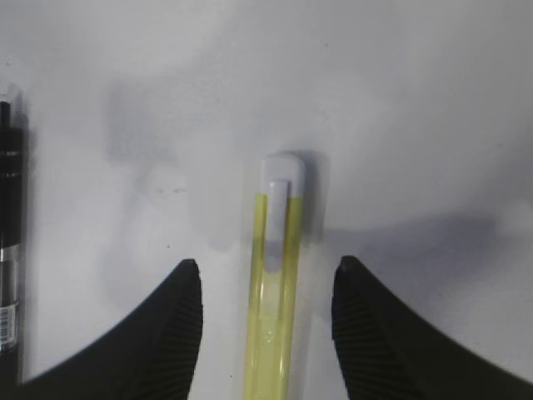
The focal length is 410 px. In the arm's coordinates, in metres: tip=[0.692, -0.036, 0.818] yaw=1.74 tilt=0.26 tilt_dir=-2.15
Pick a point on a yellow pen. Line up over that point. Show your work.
Yellow pen: pixel (280, 196)
Spot straight below the gripper: (270, 252)
Offset right in the image ≈ 0.002 m
Offset up in the image ≈ 0.019 m
Image right, in the arm's axes = (cos(yaw), sin(yaw)) = (cos(1.74), sin(1.74)) = (-0.168, 0.986)
Image up, in the arm's axes = (-sin(yaw), cos(yaw)) = (-0.986, -0.168)
Move = offset right × image right + offset up × image up = 0.002 × (-0.168, 0.986) + 0.019 × (-0.986, -0.168) = (-0.019, -0.001) m
Goal = tip + move = (0.692, -0.036) + (-0.019, -0.001) = (0.673, -0.037) m
Distance to move = √((-0.019)² + (-0.001)²) = 0.019 m
Lined up before moving (within 0.02 m)? 0.019 < 0.02, so yes
